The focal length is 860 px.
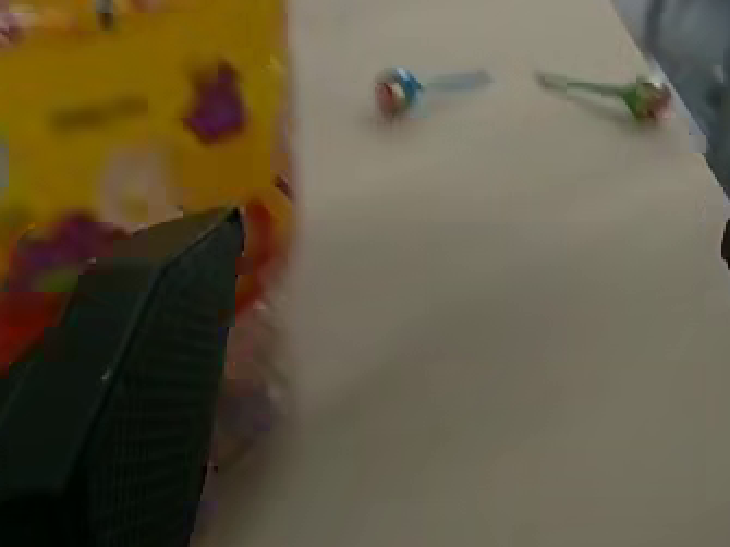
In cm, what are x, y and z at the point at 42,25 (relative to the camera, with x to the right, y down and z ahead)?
(-5.6, -4.4, 15.0)

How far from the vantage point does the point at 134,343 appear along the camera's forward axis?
7.0 cm

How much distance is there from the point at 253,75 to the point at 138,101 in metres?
0.027

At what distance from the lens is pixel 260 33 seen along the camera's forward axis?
0.179 m

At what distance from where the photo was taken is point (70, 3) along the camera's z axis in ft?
0.492

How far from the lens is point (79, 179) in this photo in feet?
0.546

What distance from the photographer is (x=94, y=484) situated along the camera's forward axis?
0.208 feet

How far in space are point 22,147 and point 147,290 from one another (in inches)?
3.88

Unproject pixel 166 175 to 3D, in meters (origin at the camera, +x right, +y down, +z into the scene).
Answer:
(-0.040, -0.020, 0.175)

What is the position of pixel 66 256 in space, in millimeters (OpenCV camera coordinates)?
(-59, -4, 173)

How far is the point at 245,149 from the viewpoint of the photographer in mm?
187

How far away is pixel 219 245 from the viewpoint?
0.313ft

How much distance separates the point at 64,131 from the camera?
0.161 m

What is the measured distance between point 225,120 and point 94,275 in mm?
106

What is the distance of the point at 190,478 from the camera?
0.085 m
